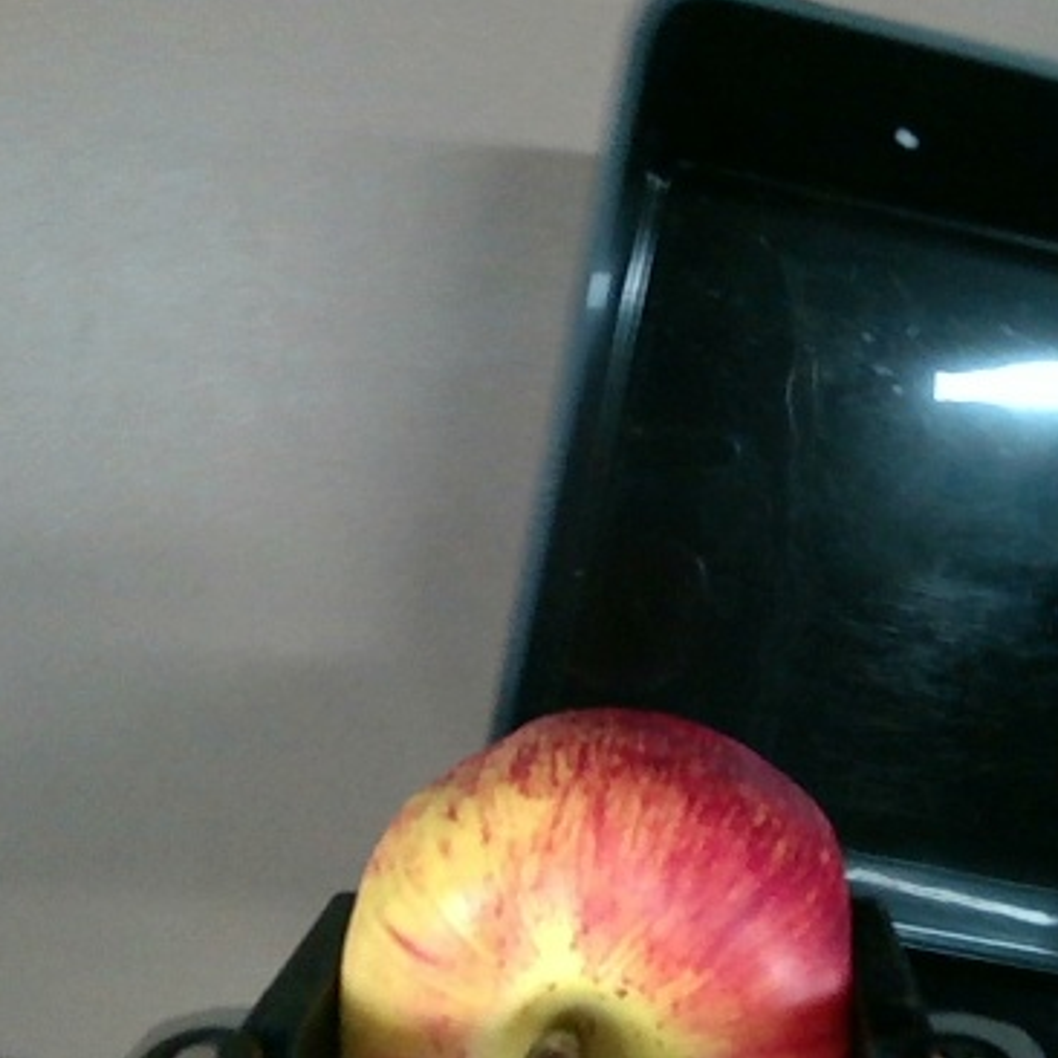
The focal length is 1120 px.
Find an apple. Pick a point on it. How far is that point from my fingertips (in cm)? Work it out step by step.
Where the fingertips would meet: at (606, 988), depth ≈ 16.4 cm
Apple: at (596, 972), depth ≈ 12.5 cm
Forward = object depth - fingertip depth = 12.5 - 16.4 = -3.9 cm
Right of the fingertips ≈ 0.1 cm
Down from the fingertips ≈ -1.7 cm
Straight-line distance = sqrt(forward^2 + right^2 + down^2) = sqrt((-3.9)^2 + 0.1^2 + (-1.7)^2) = 4.3 cm
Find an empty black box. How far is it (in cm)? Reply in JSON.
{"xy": [1044, 582], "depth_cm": 34.0}
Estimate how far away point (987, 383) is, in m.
0.334
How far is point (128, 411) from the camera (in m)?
0.326
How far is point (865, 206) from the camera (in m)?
0.328
